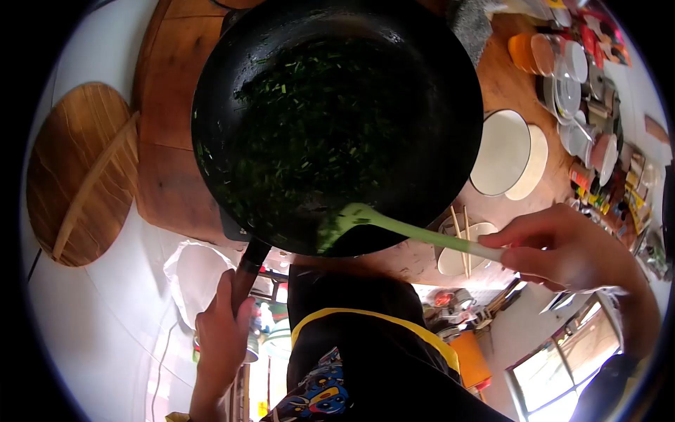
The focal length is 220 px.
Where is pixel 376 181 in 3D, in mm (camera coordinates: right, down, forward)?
(38, -50, 312)

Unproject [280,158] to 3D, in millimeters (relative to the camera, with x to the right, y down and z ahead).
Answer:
(-86, -69, 250)

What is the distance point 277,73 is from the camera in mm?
206

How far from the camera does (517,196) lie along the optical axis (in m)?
0.44

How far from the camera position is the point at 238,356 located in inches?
8.13

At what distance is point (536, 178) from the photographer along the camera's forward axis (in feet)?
1.35

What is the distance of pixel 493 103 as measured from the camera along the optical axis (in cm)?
29.9

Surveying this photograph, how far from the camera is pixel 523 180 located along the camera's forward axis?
41.5 cm

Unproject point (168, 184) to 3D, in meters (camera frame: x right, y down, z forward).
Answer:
(-0.363, -0.062, 0.314)

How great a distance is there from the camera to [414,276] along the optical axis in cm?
54.3

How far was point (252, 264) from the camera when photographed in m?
0.23

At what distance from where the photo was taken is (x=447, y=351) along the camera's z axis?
310 mm

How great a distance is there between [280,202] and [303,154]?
73mm

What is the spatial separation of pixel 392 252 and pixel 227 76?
1.460 ft
